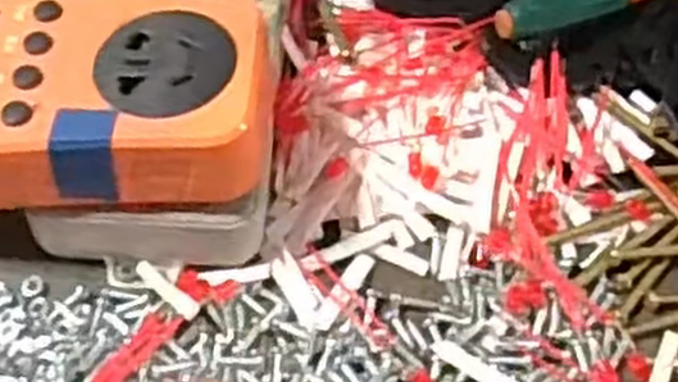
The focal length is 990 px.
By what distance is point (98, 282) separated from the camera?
1.052 ft

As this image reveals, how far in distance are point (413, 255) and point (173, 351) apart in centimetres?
8.4

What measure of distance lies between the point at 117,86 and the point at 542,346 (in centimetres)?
15.1

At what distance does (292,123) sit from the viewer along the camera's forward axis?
1.101ft

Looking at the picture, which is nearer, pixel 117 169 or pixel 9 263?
pixel 117 169

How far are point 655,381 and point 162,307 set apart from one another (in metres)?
0.15

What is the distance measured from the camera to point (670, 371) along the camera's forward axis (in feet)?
1.00

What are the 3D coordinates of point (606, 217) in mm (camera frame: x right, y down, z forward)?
(89, 8, 335)

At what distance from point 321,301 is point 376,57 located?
98mm

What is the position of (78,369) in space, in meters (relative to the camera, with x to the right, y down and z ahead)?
(-0.078, 0.053, 0.301)

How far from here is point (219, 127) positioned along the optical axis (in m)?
0.28

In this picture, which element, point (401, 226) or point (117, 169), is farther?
point (401, 226)

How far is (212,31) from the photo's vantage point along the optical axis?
0.30 m

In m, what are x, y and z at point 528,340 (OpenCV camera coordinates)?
(0.058, 0.045, 0.310)

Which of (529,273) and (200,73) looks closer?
(200,73)

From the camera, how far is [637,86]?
1.188 feet

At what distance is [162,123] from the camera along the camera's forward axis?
0.28 m

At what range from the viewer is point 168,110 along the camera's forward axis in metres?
0.28

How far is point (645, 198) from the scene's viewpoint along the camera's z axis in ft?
1.10

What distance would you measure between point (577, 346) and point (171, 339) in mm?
124

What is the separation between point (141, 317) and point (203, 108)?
0.07 m
